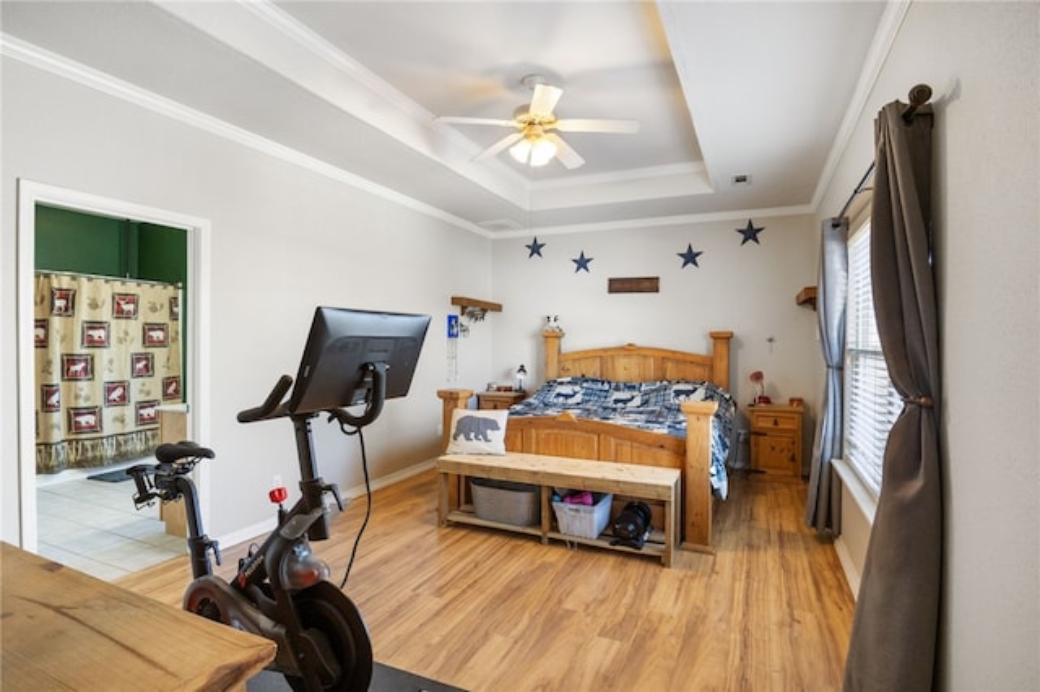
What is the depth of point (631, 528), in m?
3.031
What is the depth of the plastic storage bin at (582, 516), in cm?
311.5
